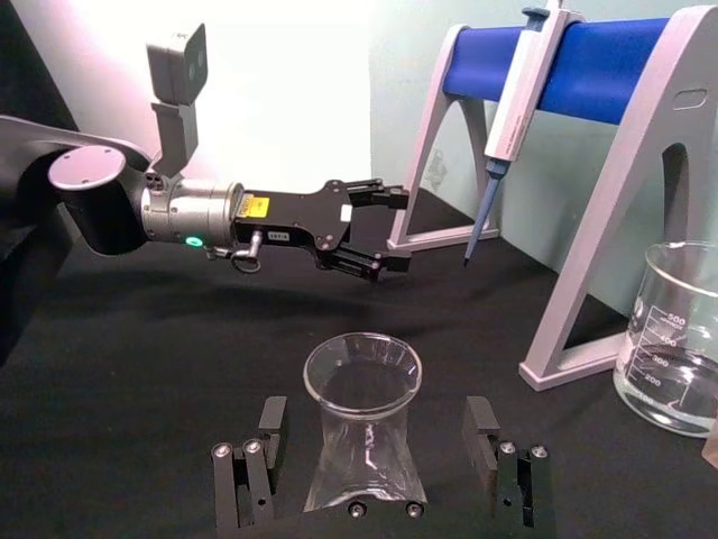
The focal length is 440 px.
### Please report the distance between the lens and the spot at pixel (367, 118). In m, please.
1.048 m

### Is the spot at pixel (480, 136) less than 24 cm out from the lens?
no

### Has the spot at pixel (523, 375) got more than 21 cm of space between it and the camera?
yes

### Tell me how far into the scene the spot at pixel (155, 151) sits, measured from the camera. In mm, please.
963 mm

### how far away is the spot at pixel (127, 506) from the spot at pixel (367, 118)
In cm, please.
94.0 cm

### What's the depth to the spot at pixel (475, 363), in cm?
39.1 cm

